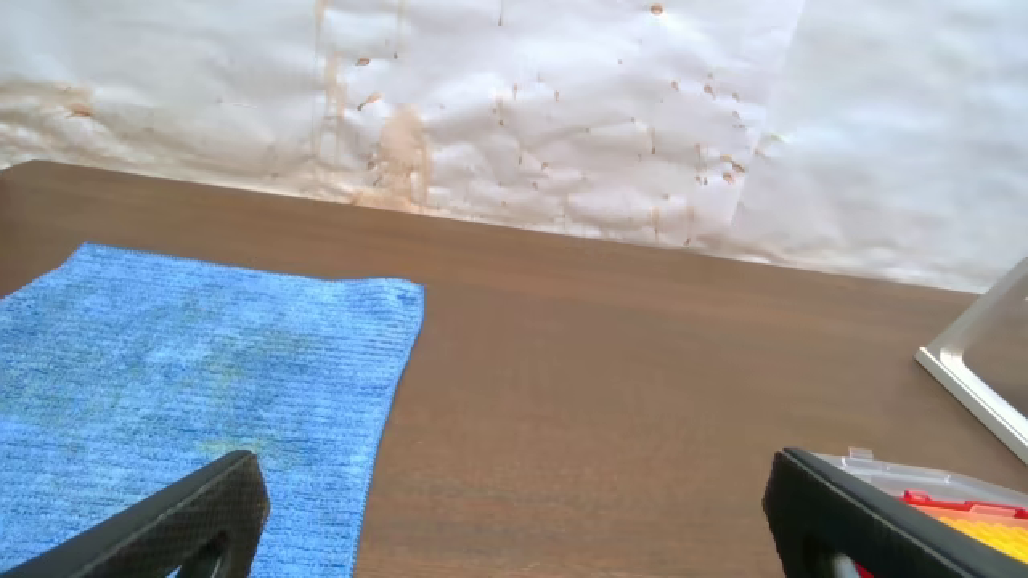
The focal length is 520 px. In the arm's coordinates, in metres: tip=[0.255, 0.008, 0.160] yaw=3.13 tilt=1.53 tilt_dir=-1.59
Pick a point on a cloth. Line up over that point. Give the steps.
Cloth: pixel (177, 400)
Where the gripper would land: below the image
Error right in the image: about -0.186 m
Error up in the image: about 0.162 m
Image right, in the arm's axes = (cos(yaw), sin(yaw)) = (cos(3.13), sin(3.13)) = (-1.000, 0.012)
Image up, in the arm's axes = (-sin(yaw), cos(yaw)) = (-0.012, -1.000)
Move = error right * image right + error up * image up = -0.186 * (-1.000, 0.012) + 0.162 * (-0.012, -1.000) = (0.184, -0.164) m
Goal = tip + move = (0.255, 0.008) + (0.184, -0.164) = (0.439, -0.156) m
Distance to move = sqrt(0.184^2 + (-0.164)^2) = 0.246 m
Lined up to begin with (within 0.02 m)? 0.246 >= 0.02, so no
